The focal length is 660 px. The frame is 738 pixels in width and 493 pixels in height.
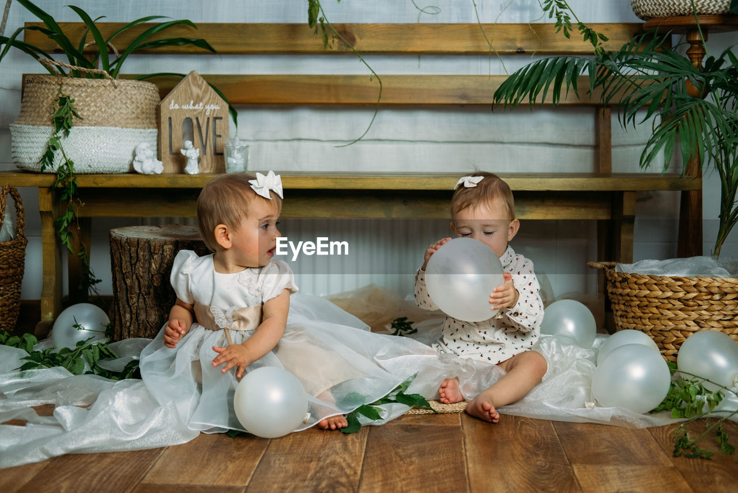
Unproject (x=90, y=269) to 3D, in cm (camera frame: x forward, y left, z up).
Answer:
(246, 103, -9)

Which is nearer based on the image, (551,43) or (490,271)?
(490,271)

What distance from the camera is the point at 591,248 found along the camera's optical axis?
2584mm

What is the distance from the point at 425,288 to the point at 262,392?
60 centimetres

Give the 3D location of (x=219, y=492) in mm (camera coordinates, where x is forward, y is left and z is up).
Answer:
(1104, 247, -408)

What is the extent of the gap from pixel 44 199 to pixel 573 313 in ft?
5.46

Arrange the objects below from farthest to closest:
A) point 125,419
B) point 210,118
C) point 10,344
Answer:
1. point 210,118
2. point 10,344
3. point 125,419

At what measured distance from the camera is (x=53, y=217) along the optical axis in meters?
2.15

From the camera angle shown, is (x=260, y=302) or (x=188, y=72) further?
(x=188, y=72)

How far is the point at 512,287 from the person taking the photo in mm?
1522

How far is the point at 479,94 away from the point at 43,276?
5.35 feet

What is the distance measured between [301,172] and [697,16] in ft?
4.68

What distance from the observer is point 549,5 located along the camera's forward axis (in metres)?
2.13

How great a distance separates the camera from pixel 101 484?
1127 millimetres

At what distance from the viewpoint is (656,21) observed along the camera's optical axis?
218 cm

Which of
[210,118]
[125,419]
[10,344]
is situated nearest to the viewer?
[125,419]

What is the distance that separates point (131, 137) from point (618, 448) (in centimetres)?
168

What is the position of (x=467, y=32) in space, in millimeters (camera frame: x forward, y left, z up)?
(2436, -360, 782)

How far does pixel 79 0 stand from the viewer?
2494 mm

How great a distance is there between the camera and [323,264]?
8.71 feet

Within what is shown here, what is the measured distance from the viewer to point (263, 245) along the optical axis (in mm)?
1542

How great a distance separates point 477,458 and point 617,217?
123cm

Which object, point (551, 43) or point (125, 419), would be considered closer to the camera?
point (125, 419)
